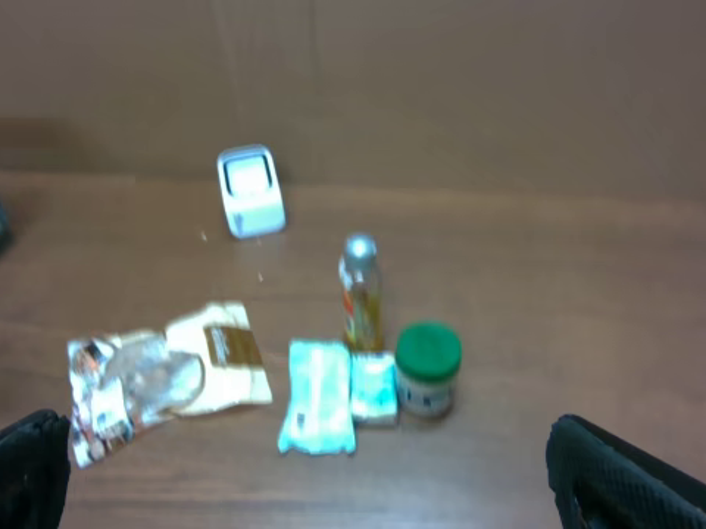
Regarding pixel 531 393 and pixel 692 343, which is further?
pixel 692 343

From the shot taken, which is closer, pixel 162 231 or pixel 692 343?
pixel 692 343

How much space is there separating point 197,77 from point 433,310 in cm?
52.6

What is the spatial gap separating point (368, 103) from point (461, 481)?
0.54 m

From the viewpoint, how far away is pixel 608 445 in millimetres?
80

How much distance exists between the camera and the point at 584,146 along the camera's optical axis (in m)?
0.73

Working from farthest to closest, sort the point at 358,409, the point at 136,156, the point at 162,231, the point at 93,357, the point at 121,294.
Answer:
the point at 136,156 → the point at 162,231 → the point at 121,294 → the point at 93,357 → the point at 358,409

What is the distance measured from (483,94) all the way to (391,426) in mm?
483

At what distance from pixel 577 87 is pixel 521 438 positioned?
18.79 inches

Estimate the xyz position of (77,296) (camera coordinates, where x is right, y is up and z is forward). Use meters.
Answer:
(-0.408, -0.047, 0.676)

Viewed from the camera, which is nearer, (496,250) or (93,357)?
(93,357)

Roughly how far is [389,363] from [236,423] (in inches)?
7.20

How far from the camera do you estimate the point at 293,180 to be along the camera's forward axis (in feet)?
2.83

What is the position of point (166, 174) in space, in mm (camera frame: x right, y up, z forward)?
(-363, 176, 904)

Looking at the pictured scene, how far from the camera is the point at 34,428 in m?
0.08

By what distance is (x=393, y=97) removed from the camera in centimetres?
72.9

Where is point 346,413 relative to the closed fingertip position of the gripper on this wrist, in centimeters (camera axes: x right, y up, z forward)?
(-0.1, -12.3, 41.1)

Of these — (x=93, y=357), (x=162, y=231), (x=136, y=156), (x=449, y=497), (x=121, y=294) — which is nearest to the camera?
(x=449, y=497)

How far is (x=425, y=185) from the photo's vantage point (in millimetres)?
824

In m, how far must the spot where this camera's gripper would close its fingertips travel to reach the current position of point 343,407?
0.43

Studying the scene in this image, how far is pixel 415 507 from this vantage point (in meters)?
0.45

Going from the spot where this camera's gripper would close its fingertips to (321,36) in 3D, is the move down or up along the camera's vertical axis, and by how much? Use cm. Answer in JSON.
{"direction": "up", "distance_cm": 36.4}

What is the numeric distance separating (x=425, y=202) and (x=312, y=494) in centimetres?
49.4

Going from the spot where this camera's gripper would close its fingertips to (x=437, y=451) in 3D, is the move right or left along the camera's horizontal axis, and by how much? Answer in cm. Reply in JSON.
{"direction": "right", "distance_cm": 9.2}

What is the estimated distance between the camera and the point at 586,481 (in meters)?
0.09

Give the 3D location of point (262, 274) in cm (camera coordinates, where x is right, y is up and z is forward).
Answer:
(-13.3, -1.4, 69.3)

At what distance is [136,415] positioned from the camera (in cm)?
50.8
